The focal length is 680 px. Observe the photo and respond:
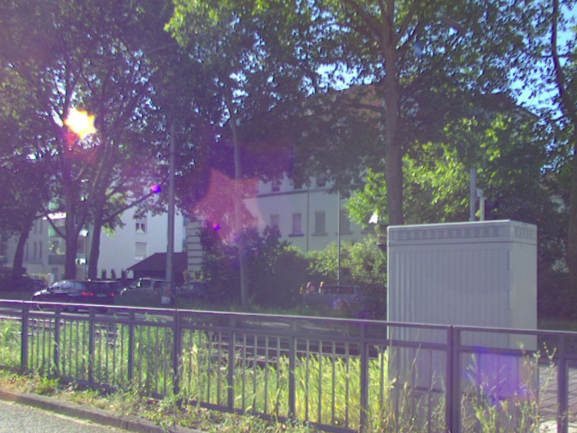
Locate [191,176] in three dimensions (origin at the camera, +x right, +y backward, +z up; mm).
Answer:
(-5273, -37242, 2094)

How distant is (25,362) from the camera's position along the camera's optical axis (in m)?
8.13

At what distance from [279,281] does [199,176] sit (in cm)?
873

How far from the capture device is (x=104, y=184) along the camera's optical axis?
43887 mm

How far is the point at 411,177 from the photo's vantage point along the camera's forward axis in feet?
145

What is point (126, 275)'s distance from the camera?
72.7 metres

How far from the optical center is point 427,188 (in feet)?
142

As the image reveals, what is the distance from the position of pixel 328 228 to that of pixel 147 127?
1550 centimetres

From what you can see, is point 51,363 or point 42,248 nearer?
point 51,363

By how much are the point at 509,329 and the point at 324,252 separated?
153ft

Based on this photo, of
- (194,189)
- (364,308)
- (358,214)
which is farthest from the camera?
(358,214)

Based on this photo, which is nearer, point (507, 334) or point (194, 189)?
point (507, 334)

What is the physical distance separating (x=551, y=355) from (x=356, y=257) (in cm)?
4236

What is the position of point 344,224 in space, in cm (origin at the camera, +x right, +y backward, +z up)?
(414, -5008, -58)

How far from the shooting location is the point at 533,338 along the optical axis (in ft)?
15.9

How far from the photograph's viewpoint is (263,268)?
30.7 m

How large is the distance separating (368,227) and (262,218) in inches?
507

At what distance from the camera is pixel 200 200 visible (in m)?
38.9

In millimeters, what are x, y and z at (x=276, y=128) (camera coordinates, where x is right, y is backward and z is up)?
(-564, -33652, 4172)

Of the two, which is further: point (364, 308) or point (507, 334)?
point (364, 308)

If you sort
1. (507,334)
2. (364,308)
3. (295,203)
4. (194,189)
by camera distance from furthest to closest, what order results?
1. (295,203)
2. (194,189)
3. (364,308)
4. (507,334)

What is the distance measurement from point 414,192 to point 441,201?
3800 millimetres

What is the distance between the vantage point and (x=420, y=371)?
10591mm
